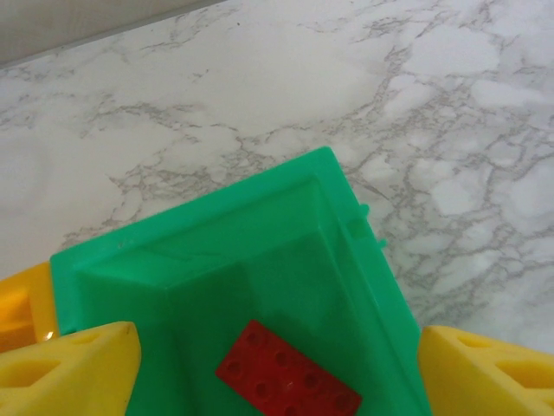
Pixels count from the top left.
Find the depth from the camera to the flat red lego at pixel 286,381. Approx. 0.164 m.
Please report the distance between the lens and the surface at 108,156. Approx. 0.241 m.
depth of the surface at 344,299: Approx. 0.185 m.
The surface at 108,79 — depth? Approx. 0.262 m.
